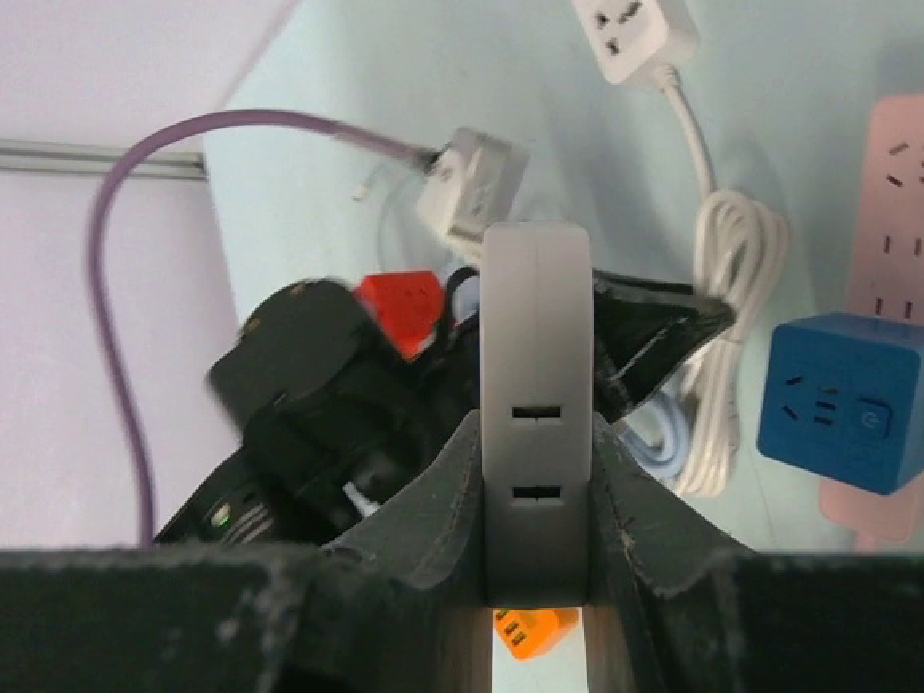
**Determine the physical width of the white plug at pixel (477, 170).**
Roughly 4 cm.

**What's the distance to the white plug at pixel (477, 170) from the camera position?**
Roughly 28 cm.

